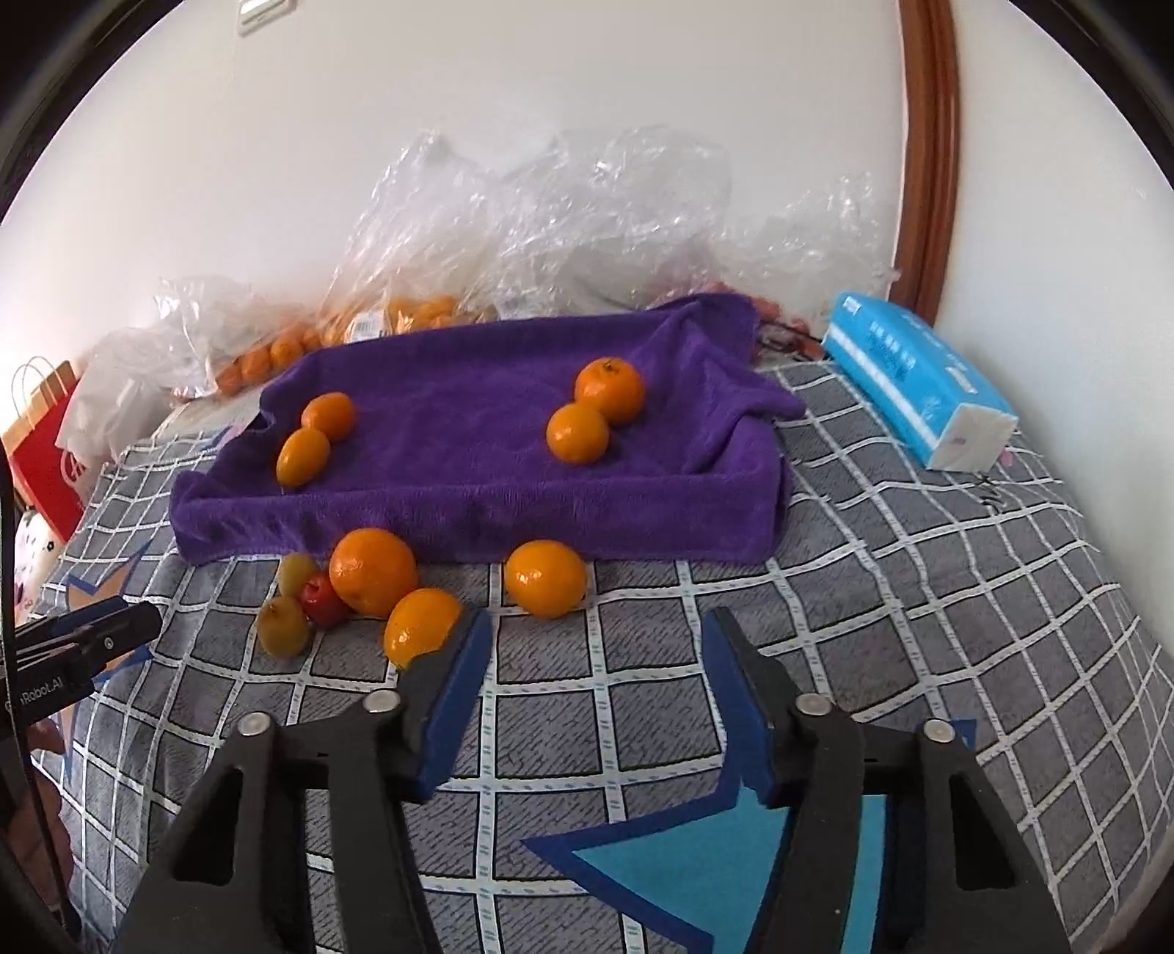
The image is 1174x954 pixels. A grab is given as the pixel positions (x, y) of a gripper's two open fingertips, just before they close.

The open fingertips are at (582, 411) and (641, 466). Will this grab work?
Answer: No

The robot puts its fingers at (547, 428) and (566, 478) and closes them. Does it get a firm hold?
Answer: Yes

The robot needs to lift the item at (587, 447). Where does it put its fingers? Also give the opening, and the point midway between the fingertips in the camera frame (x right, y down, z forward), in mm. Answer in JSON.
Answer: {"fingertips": [[525, 443], [634, 445]], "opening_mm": 61, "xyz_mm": [-9, -31, 249]}

